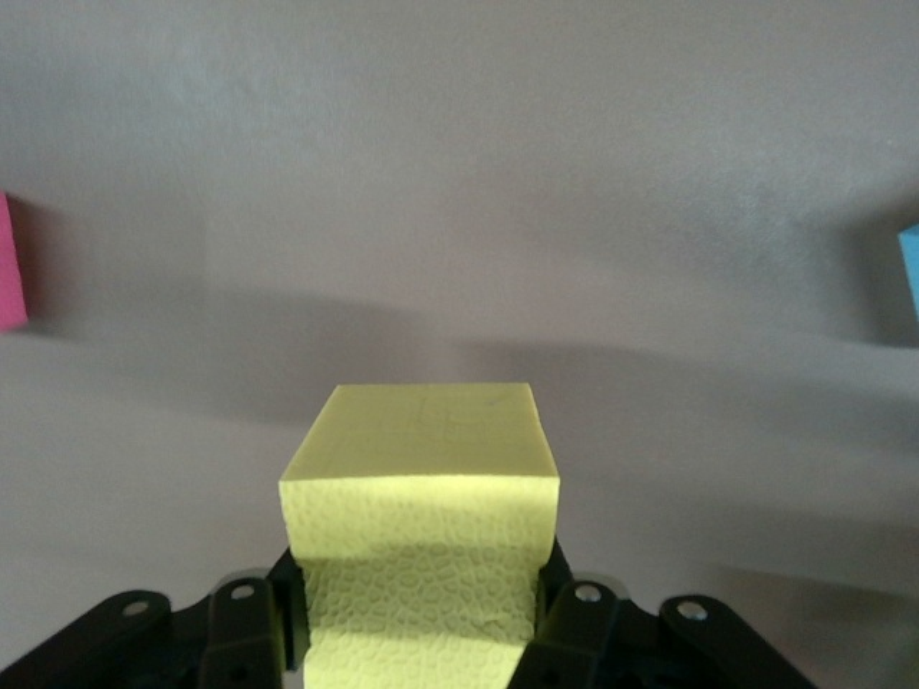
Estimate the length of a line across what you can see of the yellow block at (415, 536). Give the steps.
Real size ≈ 5.9 cm
Endpoints: (289, 536), (553, 536)
Apparent size = 553 - 289 = 264 px
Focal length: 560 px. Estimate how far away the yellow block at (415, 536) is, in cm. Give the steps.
Depth = focal length · real size / apparent size = 560 · 5.9 / 264 = 12.5 cm
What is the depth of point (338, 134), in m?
0.23
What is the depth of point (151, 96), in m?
0.23
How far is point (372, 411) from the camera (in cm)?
15.6
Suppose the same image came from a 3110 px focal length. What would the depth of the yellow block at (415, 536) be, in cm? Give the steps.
Depth = focal length · real size / apparent size = 3110 · 5.9 / 264 = 69.5 cm
